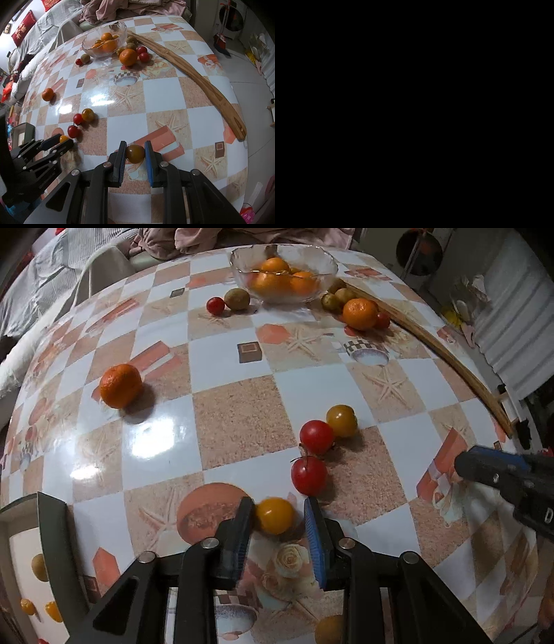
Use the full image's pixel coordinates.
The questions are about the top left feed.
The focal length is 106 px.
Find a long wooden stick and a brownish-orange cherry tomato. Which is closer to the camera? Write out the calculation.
Long wooden stick: pixel (189, 69), depth ≈ 16.2 cm
Brownish-orange cherry tomato: pixel (135, 153), depth ≈ 10.0 cm
Depths: 10.0 < 16.2
Answer: brownish-orange cherry tomato
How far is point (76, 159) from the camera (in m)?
0.163
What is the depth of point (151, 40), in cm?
22.2
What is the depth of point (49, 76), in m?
0.275
